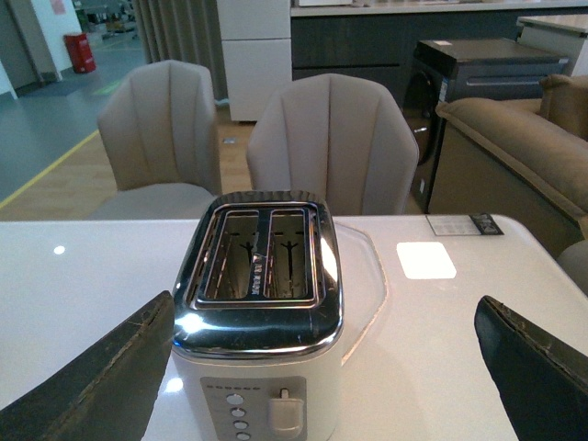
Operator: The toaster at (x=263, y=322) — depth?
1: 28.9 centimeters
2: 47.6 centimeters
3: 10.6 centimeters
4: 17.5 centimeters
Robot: 1
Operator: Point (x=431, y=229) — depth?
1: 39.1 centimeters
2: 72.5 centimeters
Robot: 2
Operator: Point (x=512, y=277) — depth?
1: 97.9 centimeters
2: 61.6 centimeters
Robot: 2
